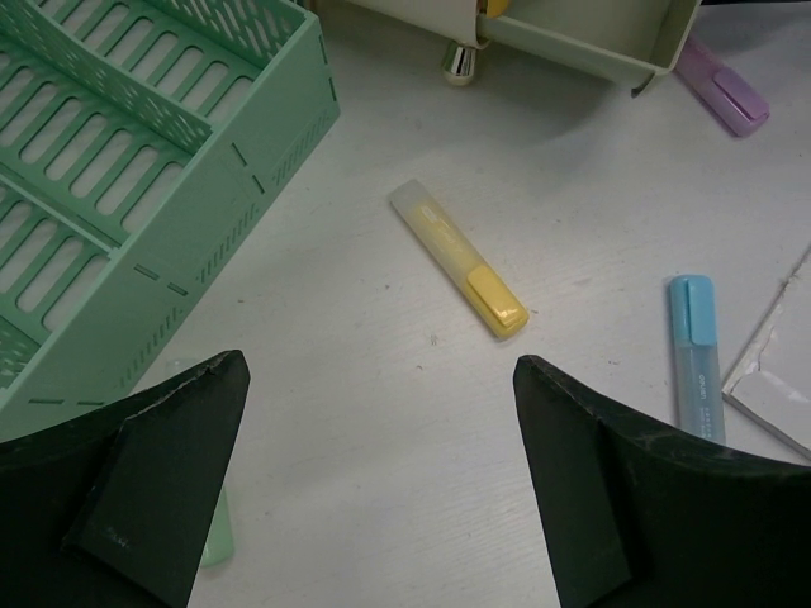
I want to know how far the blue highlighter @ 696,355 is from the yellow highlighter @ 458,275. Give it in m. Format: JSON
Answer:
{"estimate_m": 0.15}
